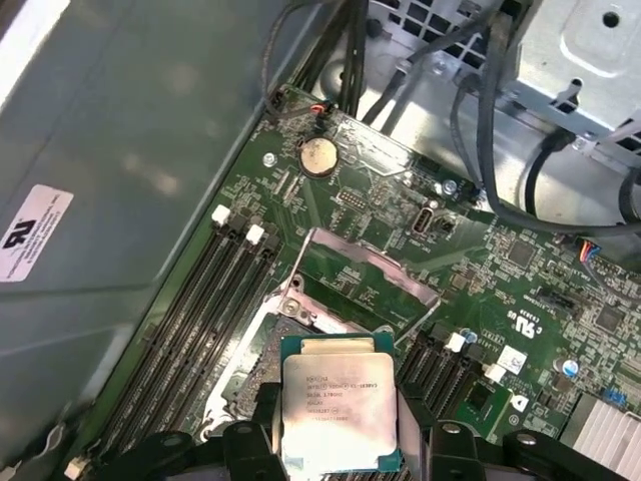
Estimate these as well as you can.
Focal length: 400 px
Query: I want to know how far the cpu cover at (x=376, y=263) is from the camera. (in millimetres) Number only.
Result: 217
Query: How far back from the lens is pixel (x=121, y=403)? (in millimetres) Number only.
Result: 213
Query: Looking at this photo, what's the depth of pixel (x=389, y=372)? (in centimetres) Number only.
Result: 15
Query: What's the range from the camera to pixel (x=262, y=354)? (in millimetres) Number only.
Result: 211
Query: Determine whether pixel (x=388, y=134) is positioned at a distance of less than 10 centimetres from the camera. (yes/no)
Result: no
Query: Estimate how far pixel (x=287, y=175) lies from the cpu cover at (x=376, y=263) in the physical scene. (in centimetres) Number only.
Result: 7
